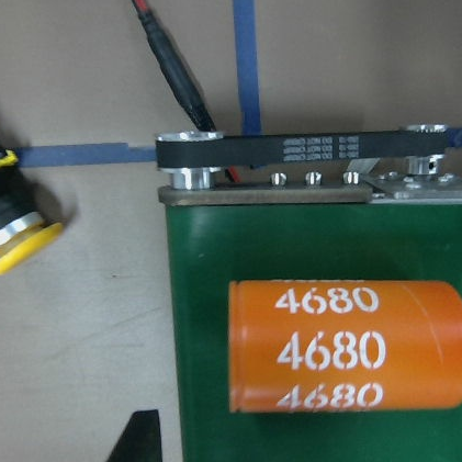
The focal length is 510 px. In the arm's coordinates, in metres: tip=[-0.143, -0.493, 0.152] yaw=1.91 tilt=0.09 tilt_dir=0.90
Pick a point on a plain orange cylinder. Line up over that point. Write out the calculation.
Plain orange cylinder: at (318, 345)
Spot straight below the gripper: (309, 409)
Error right in the image ≈ 0.004 m
Error up in the image ≈ 0.022 m
Image right, in the arm's axes = (cos(yaw), sin(yaw)) = (cos(1.91), sin(1.91)) = (-0.333, 0.943)
Image up, in the arm's axes = (-sin(yaw), cos(yaw)) = (-0.943, -0.333)
Move = error right · image right + error up · image up = 0.004 · (-0.333, 0.943) + 0.022 · (-0.943, -0.333) = (-0.022, -0.004) m
New position = tip + move = (-0.143, -0.493) + (-0.022, -0.004) = (-0.165, -0.497) m
Distance to move = √((-0.022)² + (-0.004)²) = 0.022 m
Lined up to begin with (within 0.02 m)? 0.022 ≥ 0.02, so no
